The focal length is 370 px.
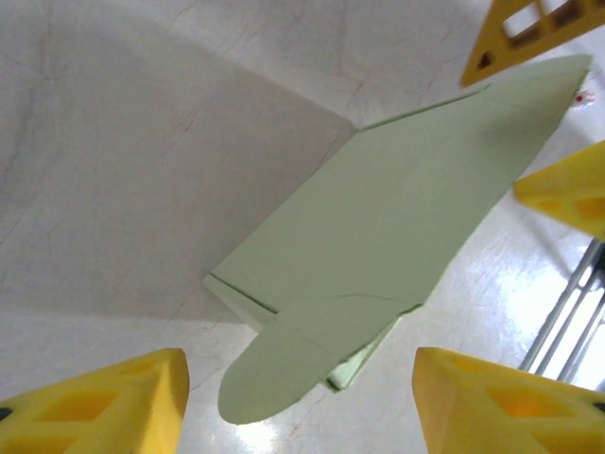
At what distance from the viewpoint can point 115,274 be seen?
7.74 inches

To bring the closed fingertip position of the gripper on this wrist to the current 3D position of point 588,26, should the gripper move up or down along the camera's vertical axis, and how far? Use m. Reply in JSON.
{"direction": "up", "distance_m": 0.093}

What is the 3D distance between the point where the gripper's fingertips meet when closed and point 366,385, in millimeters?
191

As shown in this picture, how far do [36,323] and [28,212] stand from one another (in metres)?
0.055

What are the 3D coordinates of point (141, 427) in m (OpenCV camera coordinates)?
(-0.029, 0.037, 0.068)

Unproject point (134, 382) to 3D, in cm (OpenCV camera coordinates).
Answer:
(-3.2, 3.0, 7.2)

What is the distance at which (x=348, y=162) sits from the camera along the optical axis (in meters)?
0.231

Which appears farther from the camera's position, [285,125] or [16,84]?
[285,125]

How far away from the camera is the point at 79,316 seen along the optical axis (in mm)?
189

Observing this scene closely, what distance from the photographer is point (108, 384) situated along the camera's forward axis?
0.233 feet

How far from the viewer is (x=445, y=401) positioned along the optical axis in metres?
0.075

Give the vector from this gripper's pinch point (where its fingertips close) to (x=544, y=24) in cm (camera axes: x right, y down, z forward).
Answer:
(7.7, -9.9, 2.2)

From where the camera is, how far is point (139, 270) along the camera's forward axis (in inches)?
7.94

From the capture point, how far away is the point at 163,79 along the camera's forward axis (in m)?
0.208

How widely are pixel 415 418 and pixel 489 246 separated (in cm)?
15.3

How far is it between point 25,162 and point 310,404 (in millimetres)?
215

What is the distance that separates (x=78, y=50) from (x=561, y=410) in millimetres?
239

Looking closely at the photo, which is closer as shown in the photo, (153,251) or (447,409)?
(447,409)

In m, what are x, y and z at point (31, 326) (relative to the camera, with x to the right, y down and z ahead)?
(-0.131, 0.049, 0.181)

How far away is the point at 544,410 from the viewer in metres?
0.067

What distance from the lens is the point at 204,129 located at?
21.7 cm

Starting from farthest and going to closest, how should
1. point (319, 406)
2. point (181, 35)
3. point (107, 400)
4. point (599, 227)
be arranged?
point (319, 406), point (181, 35), point (599, 227), point (107, 400)

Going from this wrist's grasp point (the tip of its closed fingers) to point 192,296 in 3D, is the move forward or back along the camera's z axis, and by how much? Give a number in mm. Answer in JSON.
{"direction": "forward", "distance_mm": 120}

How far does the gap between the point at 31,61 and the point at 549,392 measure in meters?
0.241

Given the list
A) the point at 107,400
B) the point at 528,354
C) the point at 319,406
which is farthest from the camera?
the point at 528,354

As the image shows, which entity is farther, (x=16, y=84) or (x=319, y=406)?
(x=319, y=406)

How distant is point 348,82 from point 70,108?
6.79 inches
